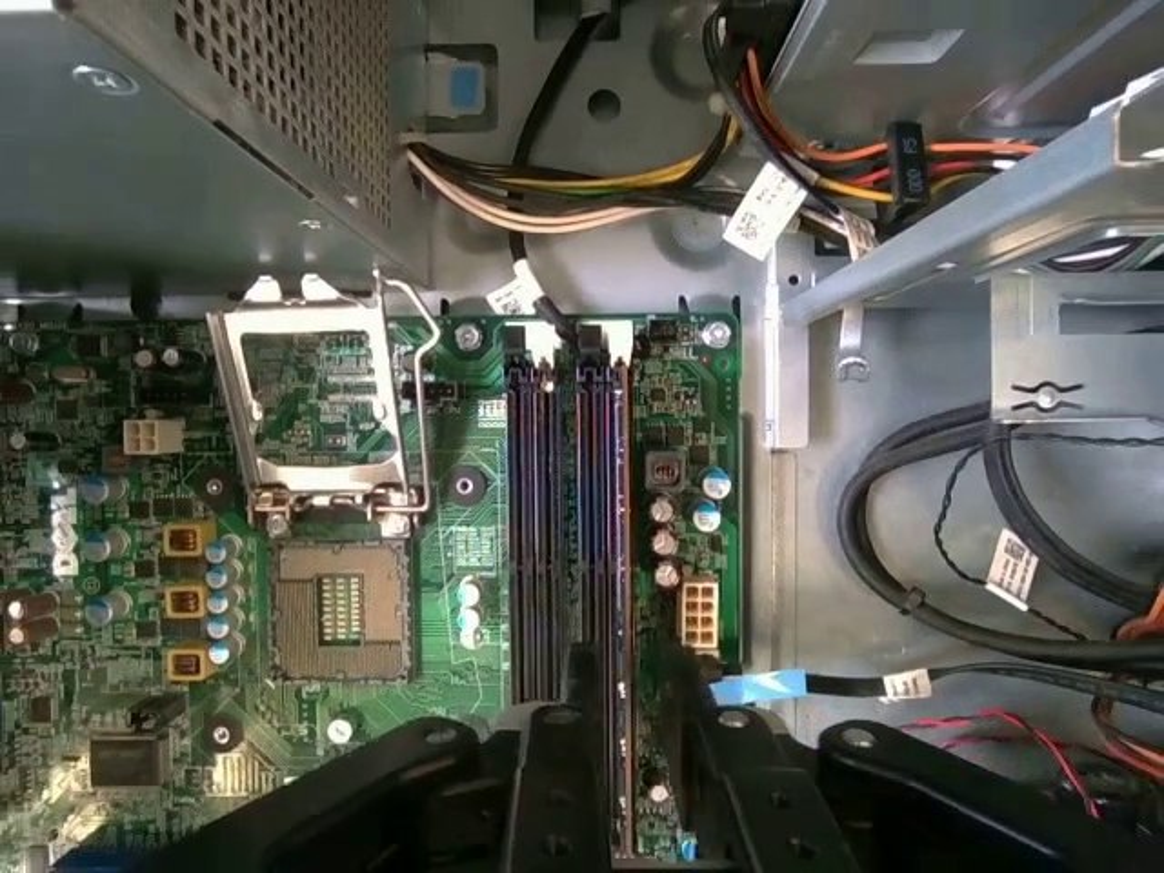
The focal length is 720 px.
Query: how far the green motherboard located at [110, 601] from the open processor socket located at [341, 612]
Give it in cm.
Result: roughly 6.7 centimeters
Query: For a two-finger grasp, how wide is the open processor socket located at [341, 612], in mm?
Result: roughly 41 millimeters
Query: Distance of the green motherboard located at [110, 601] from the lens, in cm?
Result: roughly 20.9 centimeters
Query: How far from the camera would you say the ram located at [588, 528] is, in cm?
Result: roughly 20.4 centimeters
